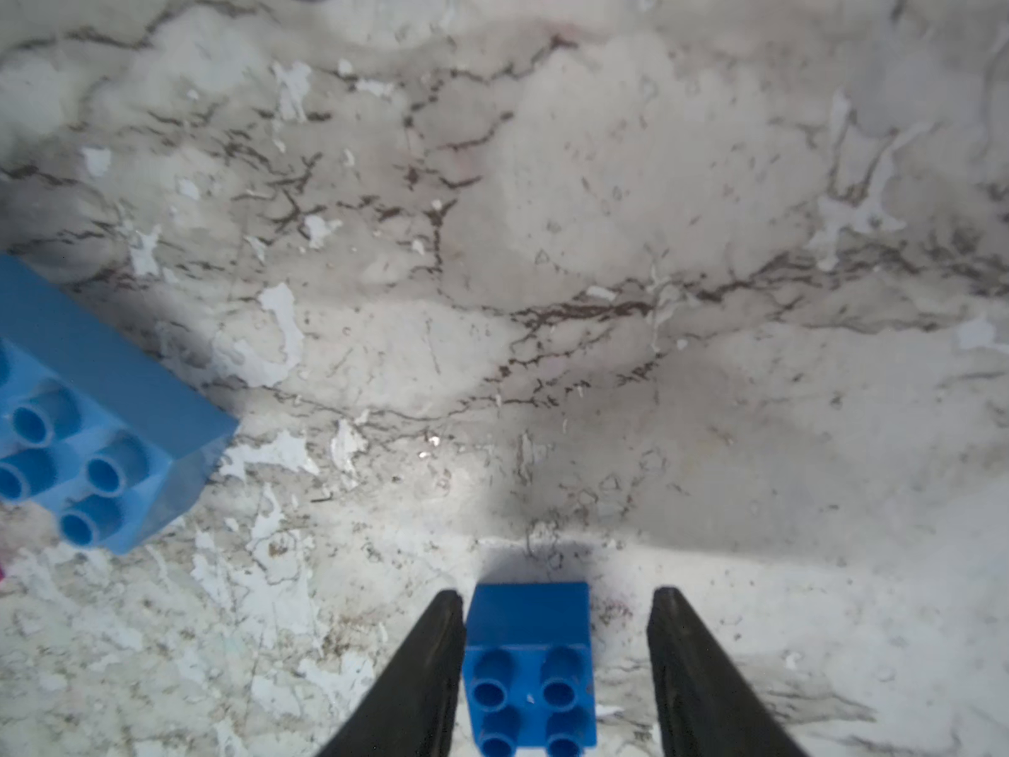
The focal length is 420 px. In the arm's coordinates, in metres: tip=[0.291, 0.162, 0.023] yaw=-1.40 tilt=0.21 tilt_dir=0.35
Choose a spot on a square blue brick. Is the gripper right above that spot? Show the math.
Square blue brick: pixel (531, 655)
Going straight down, the gripper lands at: (551, 558)
Gap right in the picture ≈ -0.004 m
Gap up in the picture ≈ -0.011 m
Picture right, in the arm's axes = (cos(yaw), sin(yaw)) = (cos(-1.40), sin(-1.40)) = (0.170, -0.985)
Picture up, in the arm's axes = (-sin(yaw), cos(yaw)) = (0.985, 0.170)
Move = gap right × picture right + gap up × picture up = -0.004 × (0.170, -0.985) + (-0.011) × (0.985, 0.170) = (-0.012, 0.002) m
New position = tip + move = (0.291, 0.162) + (-0.012, 0.002) = (0.279, 0.164) m
Distance to move = √((-0.012)² + 0.002²) = 0.012 m
Lined up (within 0.02 m)? 0.012 < 0.02, so yes
